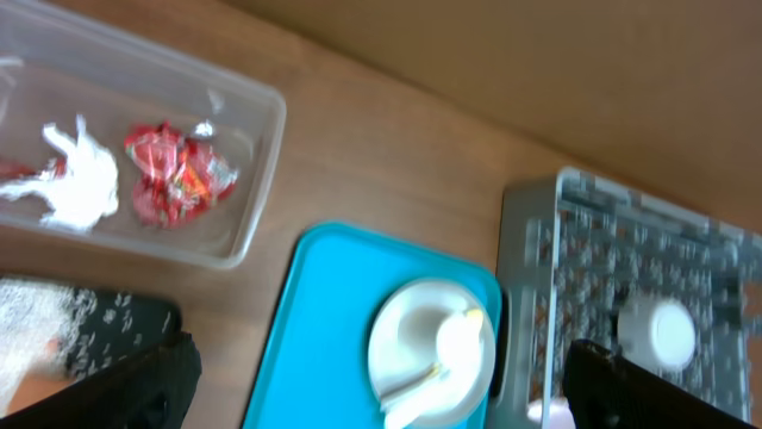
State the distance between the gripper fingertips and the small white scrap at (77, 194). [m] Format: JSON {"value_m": 0.400}
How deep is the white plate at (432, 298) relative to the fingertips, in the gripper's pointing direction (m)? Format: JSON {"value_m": 0.347}
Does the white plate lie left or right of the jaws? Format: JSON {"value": "right"}
